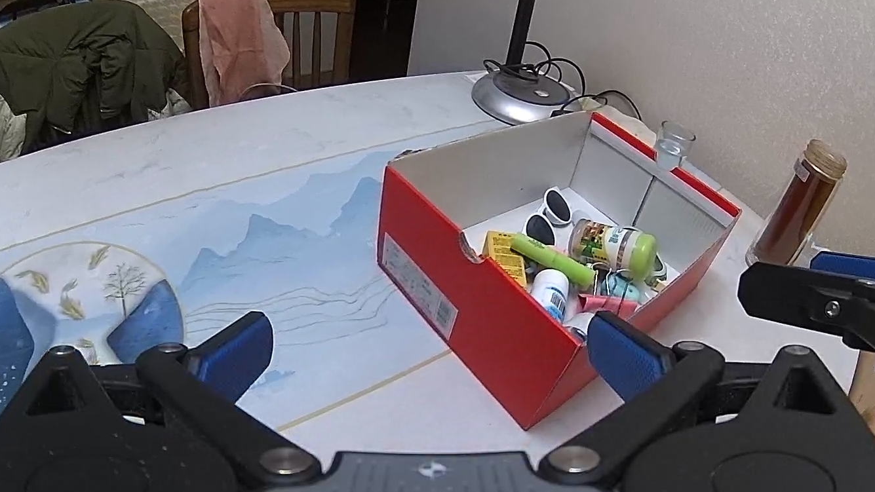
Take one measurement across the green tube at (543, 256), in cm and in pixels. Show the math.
True span ≈ 8.3 cm
Opposite edges: (512, 240), (593, 281)
Span in pixels = √((593 - 512)² + (281 - 240)²) = 91 px
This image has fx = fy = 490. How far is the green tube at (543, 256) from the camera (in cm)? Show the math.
Depth = focal length · true span / span in pixels = 490 · 8.3 / 91 = 44.7 cm
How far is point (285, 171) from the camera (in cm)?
53.9
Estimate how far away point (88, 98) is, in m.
1.026
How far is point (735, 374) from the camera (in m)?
0.083
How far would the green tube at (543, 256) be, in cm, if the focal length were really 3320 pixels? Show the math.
Depth = focal length · true span / span in pixels = 3320 · 8.3 / 91 = 302.8 cm
